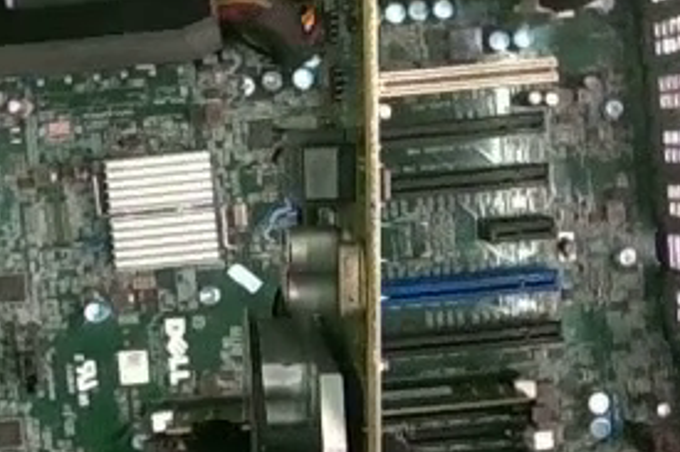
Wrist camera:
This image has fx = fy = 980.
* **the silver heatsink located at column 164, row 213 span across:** 1.6 inches
